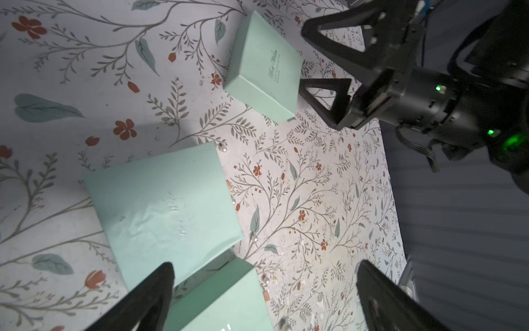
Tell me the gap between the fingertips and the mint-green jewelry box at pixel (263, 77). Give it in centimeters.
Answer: 19.0
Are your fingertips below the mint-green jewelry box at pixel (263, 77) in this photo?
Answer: yes
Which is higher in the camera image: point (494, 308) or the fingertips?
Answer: the fingertips
